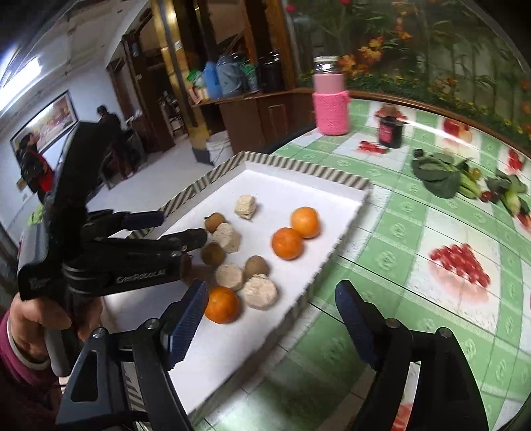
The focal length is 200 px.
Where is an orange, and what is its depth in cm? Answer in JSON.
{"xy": [286, 241], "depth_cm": 18.9}
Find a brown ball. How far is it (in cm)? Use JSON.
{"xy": [255, 265], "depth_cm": 18.3}
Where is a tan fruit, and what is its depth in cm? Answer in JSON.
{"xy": [214, 219], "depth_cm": 23.5}
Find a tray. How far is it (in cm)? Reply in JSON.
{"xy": [282, 184], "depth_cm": 29.8}
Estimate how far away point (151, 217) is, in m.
0.21
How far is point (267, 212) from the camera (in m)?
0.26
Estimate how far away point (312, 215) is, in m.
0.20
